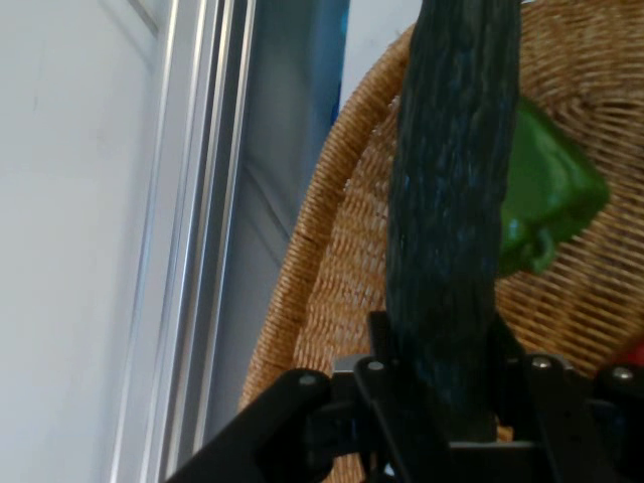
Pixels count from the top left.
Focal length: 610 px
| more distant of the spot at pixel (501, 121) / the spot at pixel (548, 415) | The spot at pixel (501, 121) |
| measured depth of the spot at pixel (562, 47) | 29.7 centimetres |
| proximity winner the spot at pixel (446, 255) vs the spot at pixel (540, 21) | The spot at pixel (446, 255) |
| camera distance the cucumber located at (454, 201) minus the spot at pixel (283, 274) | -16.2 centimetres |
